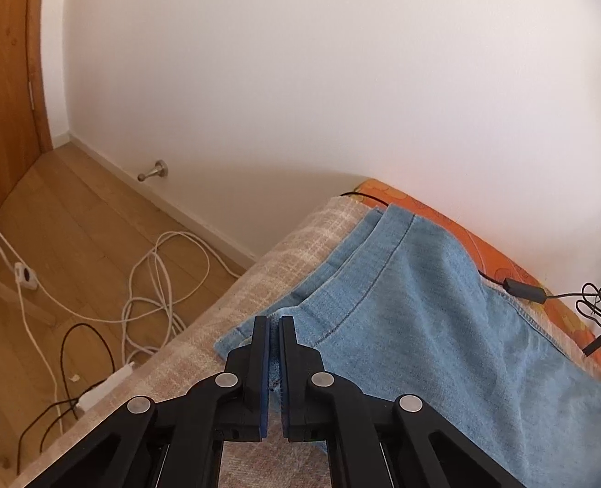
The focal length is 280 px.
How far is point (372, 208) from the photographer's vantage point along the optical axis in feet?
1.032

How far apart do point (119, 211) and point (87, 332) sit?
15.44 inches

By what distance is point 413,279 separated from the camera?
0.746 ft

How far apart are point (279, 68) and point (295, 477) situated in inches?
19.10

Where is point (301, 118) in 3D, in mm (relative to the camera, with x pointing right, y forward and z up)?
(5, 420, 200)

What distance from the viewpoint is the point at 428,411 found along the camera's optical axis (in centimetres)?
6.1

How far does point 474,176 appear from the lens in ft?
1.098

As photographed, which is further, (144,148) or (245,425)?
(144,148)

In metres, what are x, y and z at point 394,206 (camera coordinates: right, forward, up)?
(0.107, 0.308, 0.042)

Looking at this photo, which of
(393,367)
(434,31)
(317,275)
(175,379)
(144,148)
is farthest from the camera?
(144,148)

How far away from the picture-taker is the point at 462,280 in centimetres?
24.8

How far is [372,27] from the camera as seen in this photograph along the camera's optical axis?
28.7cm

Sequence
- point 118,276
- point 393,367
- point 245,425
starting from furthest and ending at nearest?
point 118,276 > point 393,367 > point 245,425

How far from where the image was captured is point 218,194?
605 mm

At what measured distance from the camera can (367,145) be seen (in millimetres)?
395

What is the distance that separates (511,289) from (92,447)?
0.389 m

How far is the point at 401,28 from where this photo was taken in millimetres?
270

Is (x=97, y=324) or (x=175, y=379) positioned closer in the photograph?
(x=175, y=379)

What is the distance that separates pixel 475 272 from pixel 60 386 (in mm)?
686

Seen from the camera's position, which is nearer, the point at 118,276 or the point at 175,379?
the point at 175,379

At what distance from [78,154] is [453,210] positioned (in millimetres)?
1284

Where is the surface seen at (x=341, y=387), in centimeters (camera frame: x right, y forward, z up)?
(1.2, 7.3, -4.1)

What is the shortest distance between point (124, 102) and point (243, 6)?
1.589ft
